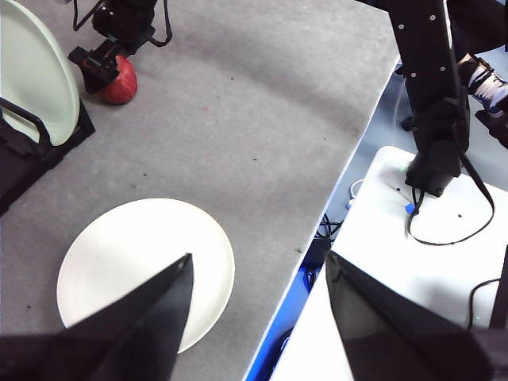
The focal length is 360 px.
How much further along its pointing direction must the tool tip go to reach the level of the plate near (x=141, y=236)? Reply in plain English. For the fingertips to be even with the plate near (x=141, y=236), the arm must advance 30.5 cm.
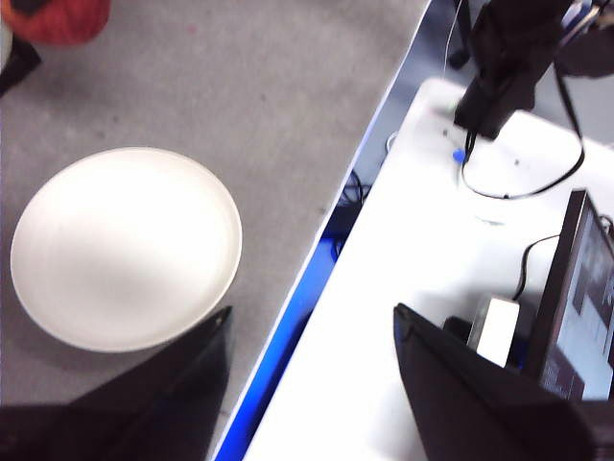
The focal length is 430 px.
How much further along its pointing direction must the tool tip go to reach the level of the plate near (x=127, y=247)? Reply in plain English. For the fingertips to be even with the plate near (x=127, y=247), the arm must advance 27.1 cm.
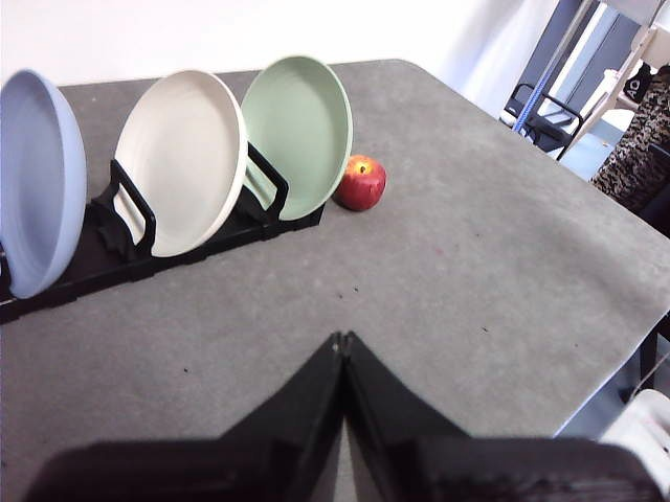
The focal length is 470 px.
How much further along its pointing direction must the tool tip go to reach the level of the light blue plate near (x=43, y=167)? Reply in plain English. For the fingertips to be even with the light blue plate near (x=43, y=167), the arm must advance 32.3 cm.
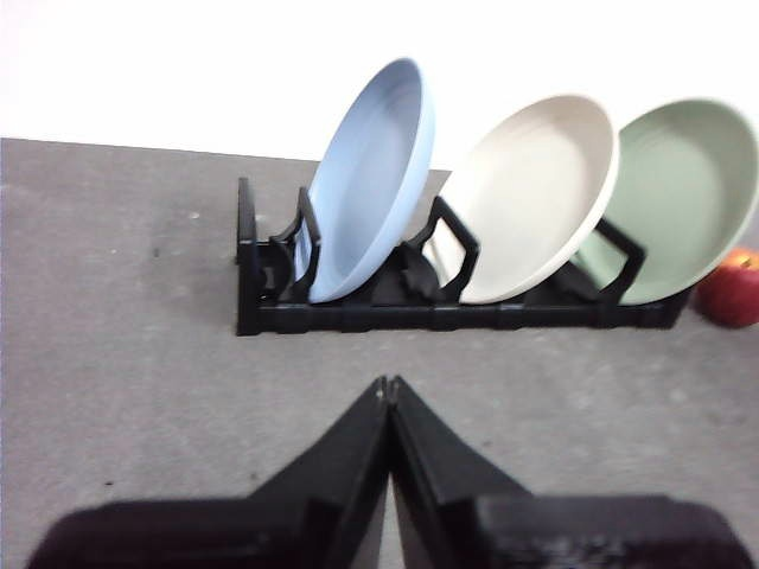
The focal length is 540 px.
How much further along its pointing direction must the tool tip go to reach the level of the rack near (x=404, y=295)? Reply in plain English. For the fingertips to be even with the rack near (x=404, y=295), the arm must advance 32.9 cm.
